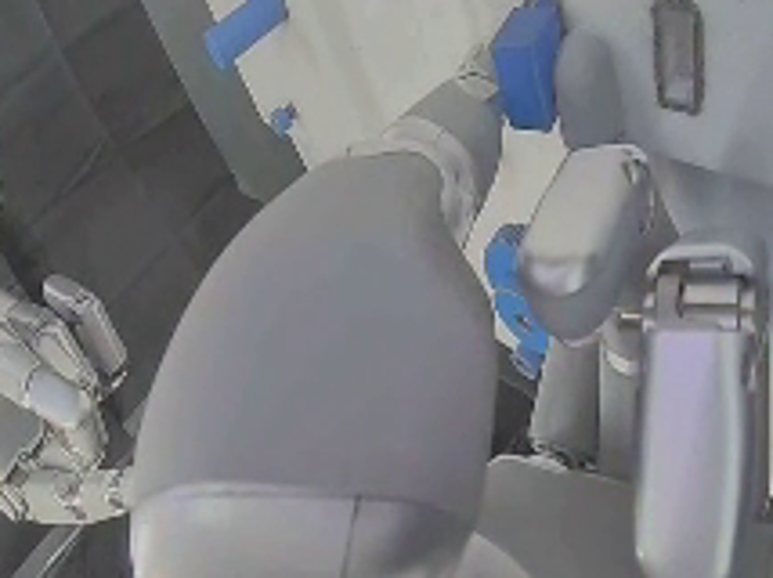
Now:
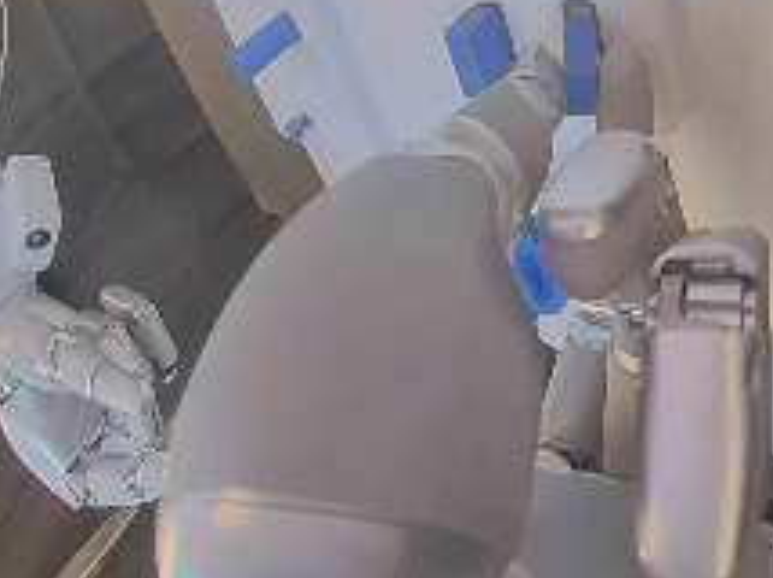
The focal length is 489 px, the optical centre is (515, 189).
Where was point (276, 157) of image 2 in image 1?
[259, 144]
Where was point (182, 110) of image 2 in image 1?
[162, 83]
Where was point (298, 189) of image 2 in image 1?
[281, 177]
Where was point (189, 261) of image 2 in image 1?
[165, 241]
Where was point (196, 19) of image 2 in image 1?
out of view
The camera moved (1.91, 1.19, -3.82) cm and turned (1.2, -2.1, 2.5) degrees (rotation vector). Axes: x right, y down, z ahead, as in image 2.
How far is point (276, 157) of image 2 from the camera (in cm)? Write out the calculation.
Match in image 1: (259, 144)
Lens distortion: too large to triangulate
Depth by eye ≈ 50.1 cm
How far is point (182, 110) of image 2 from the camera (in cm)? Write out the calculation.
Match in image 1: (162, 83)
Lens distortion: too large to triangulate
Depth by eye ≈ 102.5 cm
